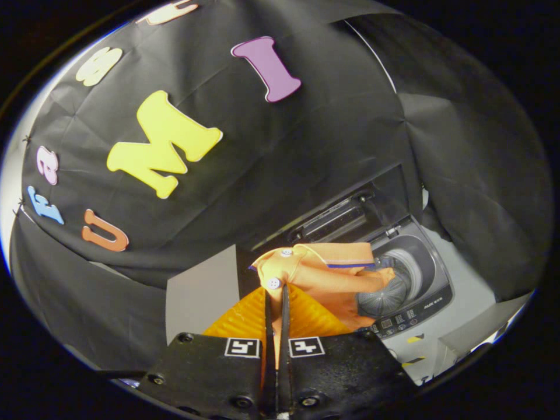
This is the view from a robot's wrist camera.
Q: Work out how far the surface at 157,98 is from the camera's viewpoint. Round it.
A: Roughly 35 centimeters.
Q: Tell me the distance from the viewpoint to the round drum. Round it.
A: It's roughly 65 centimeters from the lens.
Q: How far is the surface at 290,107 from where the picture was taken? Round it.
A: Close to 53 centimeters.
